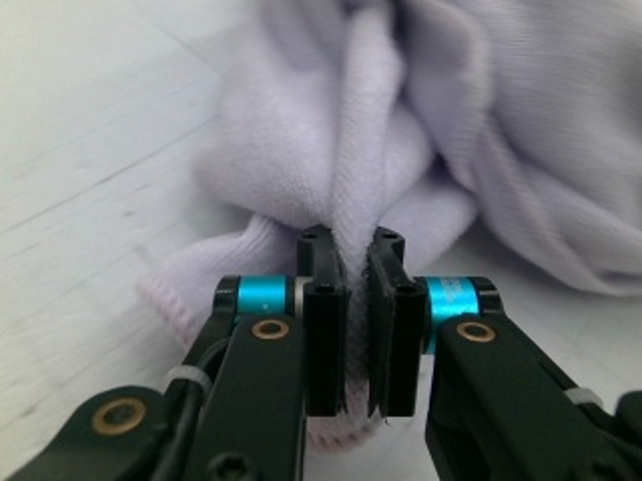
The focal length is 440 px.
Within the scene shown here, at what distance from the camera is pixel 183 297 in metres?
0.10

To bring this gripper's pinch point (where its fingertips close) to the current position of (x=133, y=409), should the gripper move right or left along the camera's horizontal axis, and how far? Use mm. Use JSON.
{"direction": "left", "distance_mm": 29}

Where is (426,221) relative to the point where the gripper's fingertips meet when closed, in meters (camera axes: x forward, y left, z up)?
(0.015, -0.026, 0.013)

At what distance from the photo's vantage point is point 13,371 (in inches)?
4.37

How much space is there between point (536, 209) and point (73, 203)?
147mm

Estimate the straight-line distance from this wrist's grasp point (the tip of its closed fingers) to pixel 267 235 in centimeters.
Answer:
2.2

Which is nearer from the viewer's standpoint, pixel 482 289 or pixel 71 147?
pixel 482 289

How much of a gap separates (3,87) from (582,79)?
208 millimetres

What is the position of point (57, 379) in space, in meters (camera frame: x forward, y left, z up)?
(0.111, 0.070, -0.037)

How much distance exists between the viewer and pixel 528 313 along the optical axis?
5.75 inches

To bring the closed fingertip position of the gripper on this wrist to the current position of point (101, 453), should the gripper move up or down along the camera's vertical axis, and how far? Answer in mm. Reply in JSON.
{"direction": "down", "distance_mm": 17}

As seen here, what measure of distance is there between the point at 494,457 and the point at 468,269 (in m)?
0.10

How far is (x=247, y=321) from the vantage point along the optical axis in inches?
2.83

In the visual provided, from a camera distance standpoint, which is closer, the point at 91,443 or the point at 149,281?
the point at 91,443

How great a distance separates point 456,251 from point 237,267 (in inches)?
3.24

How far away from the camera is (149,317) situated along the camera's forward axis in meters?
0.13

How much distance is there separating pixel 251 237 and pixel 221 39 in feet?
0.47

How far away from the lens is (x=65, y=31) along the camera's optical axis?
202mm

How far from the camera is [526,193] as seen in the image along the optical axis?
12.4cm

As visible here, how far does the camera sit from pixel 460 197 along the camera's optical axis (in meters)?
0.14

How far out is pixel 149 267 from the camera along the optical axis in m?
0.14

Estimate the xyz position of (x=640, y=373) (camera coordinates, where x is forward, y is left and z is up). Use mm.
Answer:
(139, -100, -42)

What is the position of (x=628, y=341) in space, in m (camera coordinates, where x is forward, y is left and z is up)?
(0.145, -0.100, -0.033)

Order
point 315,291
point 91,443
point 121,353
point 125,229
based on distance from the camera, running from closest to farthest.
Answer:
point 91,443
point 315,291
point 121,353
point 125,229

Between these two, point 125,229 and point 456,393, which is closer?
point 456,393

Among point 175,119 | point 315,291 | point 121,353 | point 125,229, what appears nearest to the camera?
point 315,291

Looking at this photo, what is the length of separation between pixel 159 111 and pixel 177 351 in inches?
4.22
